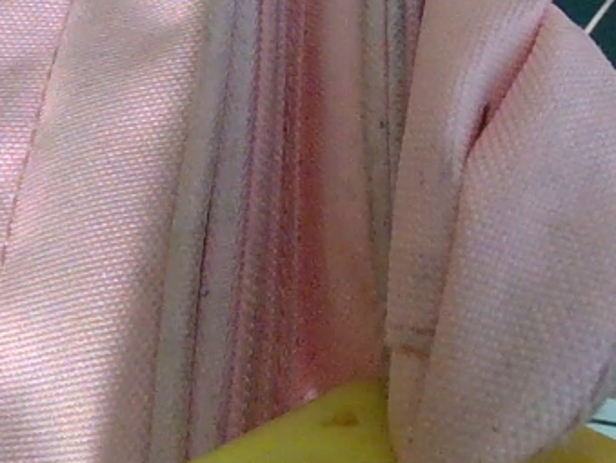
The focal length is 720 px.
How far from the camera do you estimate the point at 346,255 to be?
10.0 cm

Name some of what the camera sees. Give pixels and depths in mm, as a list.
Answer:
- bag (97,177): 113 mm

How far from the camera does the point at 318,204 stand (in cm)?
10.6

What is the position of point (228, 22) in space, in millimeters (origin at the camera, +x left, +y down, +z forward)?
(12, -32, 108)

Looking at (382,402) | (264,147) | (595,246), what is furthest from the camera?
(264,147)

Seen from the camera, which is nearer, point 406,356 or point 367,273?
point 406,356

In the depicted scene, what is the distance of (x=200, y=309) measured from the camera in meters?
0.10

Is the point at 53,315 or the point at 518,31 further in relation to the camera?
the point at 53,315

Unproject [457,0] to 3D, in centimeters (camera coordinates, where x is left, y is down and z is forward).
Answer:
(-1.8, -2.8, 8.4)

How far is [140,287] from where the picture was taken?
10.6 centimetres

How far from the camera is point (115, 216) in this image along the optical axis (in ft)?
0.36

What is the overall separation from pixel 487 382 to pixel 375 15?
5.6cm

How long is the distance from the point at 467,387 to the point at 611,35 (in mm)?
523

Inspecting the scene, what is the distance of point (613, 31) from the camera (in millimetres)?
509

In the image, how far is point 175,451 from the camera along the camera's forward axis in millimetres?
100

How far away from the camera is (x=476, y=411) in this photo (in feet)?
0.21

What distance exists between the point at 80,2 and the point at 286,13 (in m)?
0.04

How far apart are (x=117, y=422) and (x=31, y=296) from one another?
26mm
